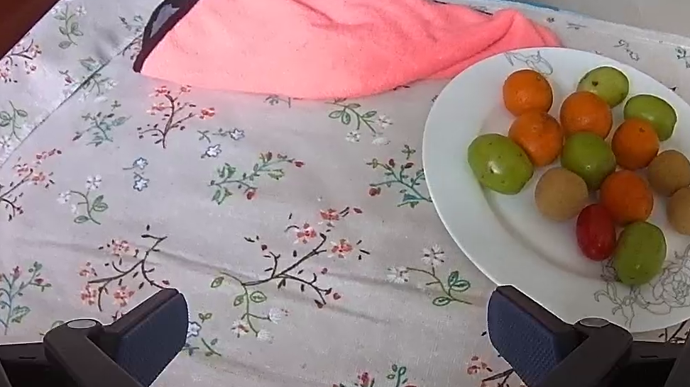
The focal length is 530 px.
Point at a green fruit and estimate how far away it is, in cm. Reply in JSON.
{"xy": [498, 161], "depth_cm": 26.5}
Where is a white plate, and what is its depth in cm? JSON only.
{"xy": [514, 245], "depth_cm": 25.3}
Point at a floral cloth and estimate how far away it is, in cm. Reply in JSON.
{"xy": [80, 184], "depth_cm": 30.0}
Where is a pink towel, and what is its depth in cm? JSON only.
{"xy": [261, 30], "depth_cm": 34.9}
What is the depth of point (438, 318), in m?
0.237
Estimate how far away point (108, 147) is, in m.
0.319
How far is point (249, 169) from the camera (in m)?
0.303
